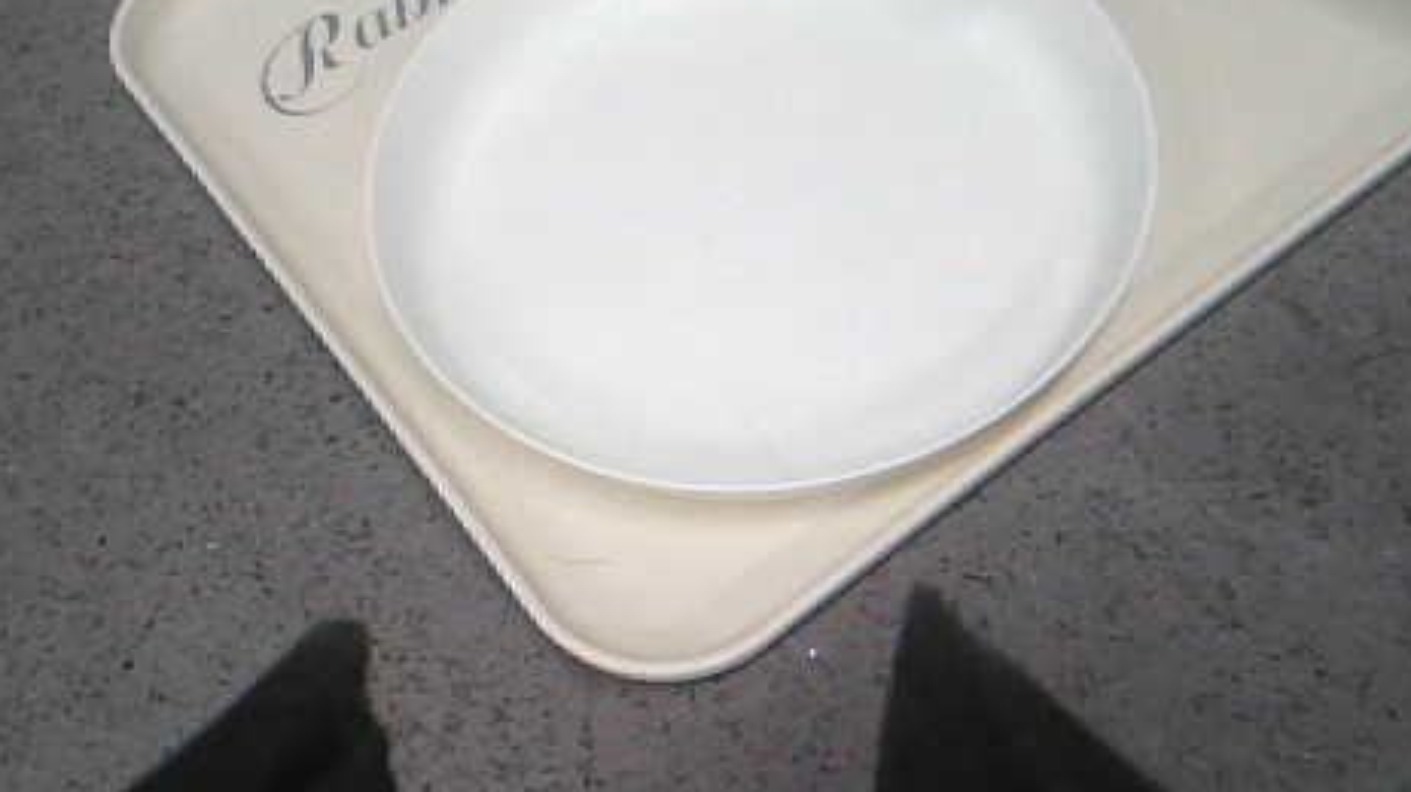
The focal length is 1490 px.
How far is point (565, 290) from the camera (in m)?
0.354
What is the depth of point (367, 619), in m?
0.320
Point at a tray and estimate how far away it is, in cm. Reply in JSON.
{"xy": [1305, 50], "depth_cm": 36.5}
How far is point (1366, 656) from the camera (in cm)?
28.7
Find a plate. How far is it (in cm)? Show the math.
Location: (763, 178)
Edges: (370, 185), (1153, 185)
Apparent span = 1153 − 370 = 783 px
Real span ≈ 18.1 cm
Depth = focal length × real span ÷ apparent span = 1490 × 18.1 ÷ 783 = 34.4 cm
